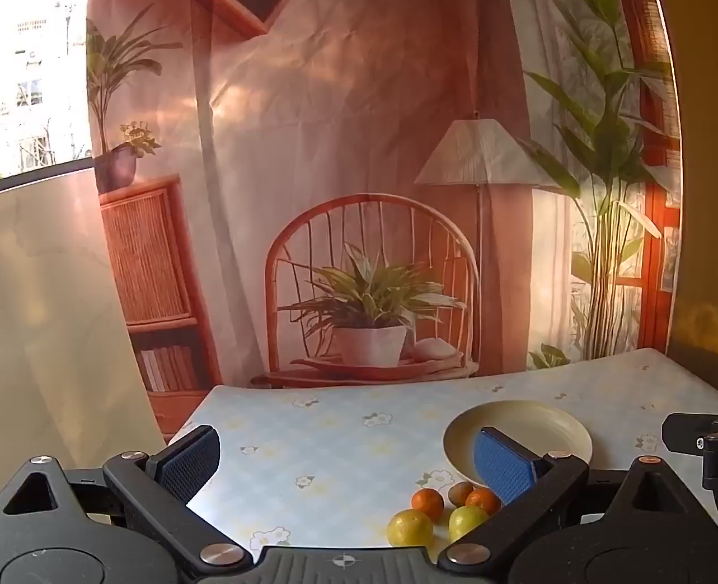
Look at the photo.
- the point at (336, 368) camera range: 82.9cm
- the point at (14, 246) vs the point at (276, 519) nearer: the point at (276, 519)
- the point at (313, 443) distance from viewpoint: 56.1cm
